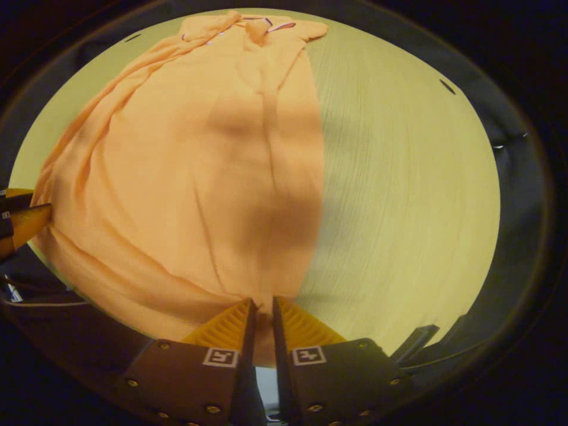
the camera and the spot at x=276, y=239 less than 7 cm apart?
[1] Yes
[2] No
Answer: 2
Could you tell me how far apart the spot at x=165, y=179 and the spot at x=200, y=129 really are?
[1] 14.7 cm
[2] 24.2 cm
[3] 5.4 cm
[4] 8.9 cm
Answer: 3
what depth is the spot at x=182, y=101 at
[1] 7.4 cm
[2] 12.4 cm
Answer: 2
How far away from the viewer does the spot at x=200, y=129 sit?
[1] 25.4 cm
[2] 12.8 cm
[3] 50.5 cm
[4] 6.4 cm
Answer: 2
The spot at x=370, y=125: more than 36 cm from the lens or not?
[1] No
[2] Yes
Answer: 1
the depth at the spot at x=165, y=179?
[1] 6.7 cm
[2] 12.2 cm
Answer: 2
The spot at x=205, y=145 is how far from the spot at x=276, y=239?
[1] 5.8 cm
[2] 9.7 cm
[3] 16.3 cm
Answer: 2
